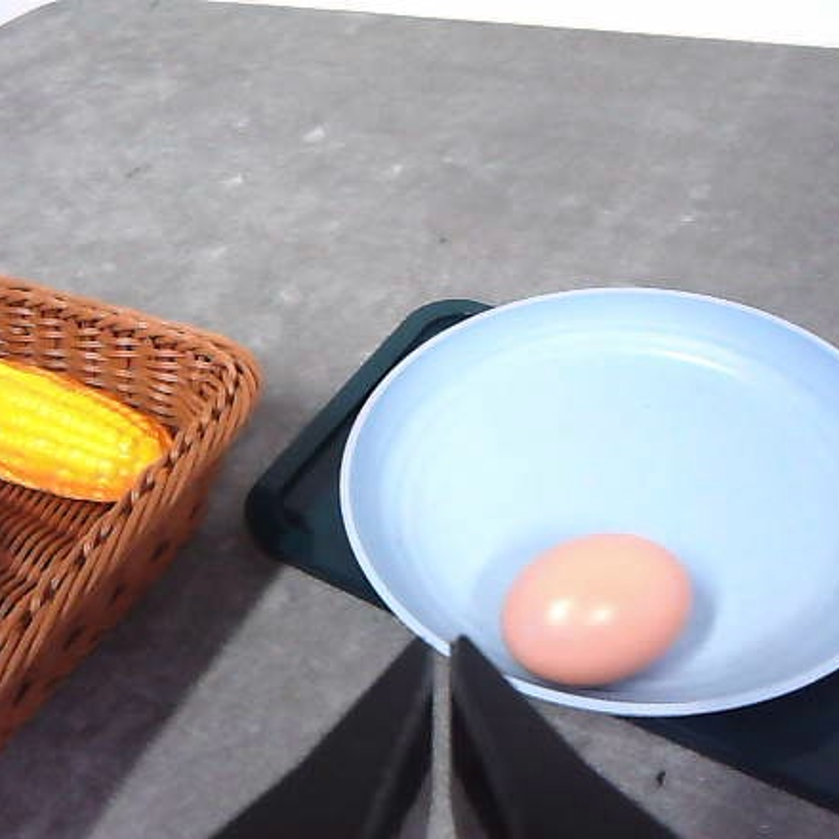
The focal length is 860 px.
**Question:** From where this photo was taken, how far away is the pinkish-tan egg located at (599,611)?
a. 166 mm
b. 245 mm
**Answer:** b

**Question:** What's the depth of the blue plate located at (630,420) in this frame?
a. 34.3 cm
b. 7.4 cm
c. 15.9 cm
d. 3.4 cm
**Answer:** a

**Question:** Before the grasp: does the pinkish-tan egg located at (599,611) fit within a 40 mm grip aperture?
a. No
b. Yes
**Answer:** a

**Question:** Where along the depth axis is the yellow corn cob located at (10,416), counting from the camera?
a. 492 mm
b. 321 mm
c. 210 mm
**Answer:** b

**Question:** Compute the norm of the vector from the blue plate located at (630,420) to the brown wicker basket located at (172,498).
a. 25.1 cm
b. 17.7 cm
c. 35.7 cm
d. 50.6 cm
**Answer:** b

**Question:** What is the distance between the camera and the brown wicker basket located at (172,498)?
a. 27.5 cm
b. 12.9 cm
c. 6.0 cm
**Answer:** a

